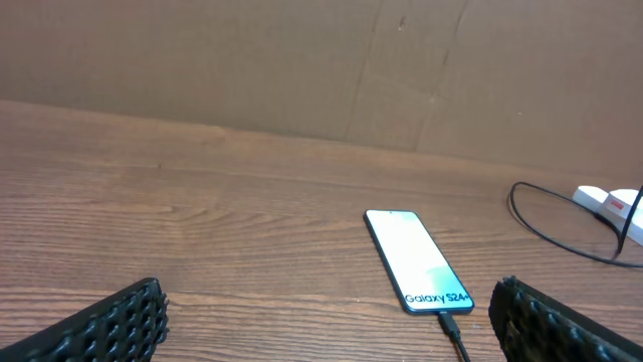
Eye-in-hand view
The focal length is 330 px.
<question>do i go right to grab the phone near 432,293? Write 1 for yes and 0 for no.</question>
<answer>1</answer>
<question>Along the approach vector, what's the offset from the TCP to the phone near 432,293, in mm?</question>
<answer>171 millimetres</answer>
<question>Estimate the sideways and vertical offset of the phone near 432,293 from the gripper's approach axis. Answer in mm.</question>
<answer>110 millimetres right, then 169 millimetres down</answer>
